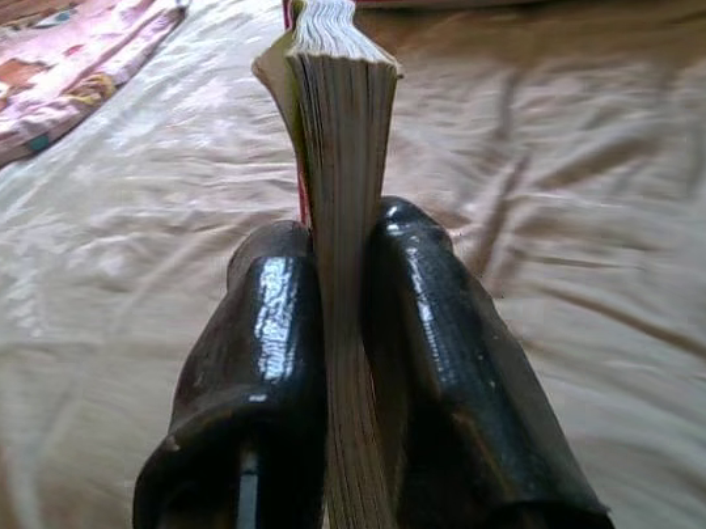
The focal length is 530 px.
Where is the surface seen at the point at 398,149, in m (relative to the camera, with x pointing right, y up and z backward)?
(0.042, 0.109, -0.495)

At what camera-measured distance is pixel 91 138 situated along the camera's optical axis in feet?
2.18

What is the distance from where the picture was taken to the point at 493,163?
17.82 inches

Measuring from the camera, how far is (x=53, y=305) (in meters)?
0.44

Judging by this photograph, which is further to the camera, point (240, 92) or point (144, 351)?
point (240, 92)

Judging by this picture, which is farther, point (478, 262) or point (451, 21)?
point (451, 21)

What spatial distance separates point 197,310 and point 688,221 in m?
0.36

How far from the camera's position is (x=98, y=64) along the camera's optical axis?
783 millimetres

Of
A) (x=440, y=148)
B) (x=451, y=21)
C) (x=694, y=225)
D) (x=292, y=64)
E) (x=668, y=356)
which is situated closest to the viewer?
(x=292, y=64)

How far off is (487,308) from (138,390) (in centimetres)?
34.6

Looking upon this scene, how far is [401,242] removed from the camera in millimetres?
79

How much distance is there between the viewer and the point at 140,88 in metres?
0.75

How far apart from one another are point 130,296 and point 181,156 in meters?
0.21

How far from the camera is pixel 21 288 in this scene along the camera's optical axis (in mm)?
469

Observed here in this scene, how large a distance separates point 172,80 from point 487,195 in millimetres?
540

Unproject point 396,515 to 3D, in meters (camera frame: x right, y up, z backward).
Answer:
(0.006, -0.037, -0.078)

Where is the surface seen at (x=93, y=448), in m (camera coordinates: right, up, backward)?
(-0.172, -0.122, -0.338)

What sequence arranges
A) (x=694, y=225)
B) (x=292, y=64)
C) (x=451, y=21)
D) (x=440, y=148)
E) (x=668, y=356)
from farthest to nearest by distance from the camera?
(x=451, y=21) > (x=440, y=148) > (x=694, y=225) > (x=668, y=356) > (x=292, y=64)

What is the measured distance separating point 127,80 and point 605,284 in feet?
2.40

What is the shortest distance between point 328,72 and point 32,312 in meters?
0.46

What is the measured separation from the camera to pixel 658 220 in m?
0.37

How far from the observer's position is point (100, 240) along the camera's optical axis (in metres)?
0.50

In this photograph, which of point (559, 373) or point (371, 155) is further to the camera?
point (559, 373)
